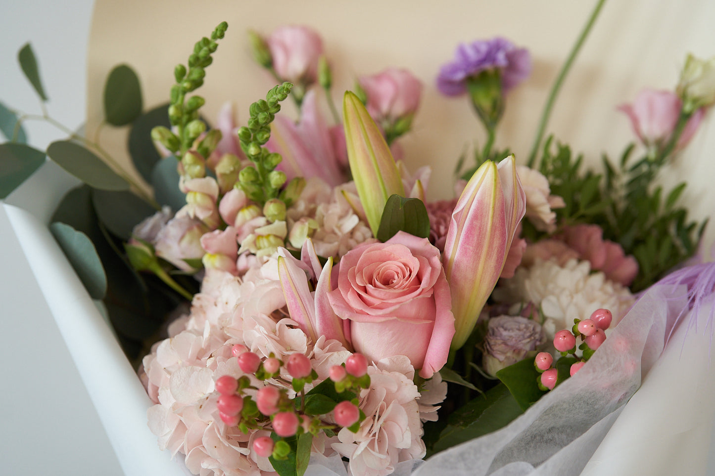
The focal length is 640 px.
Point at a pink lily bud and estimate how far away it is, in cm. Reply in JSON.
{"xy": [480, 240], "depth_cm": 26.1}
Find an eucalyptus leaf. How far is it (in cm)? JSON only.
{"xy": [85, 166], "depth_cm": 36.1}
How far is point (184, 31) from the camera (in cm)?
43.2
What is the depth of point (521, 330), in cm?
30.4
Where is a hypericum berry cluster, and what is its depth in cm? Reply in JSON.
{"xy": [288, 407], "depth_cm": 23.1}
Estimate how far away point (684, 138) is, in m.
0.430
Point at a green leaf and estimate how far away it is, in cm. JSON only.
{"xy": [479, 417], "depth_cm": 29.2}
